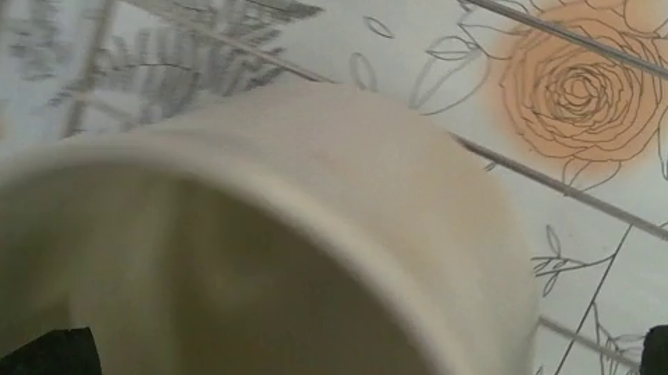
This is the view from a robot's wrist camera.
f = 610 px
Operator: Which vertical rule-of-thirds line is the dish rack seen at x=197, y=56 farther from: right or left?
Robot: right
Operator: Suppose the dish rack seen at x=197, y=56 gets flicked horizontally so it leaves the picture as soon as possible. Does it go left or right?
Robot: left
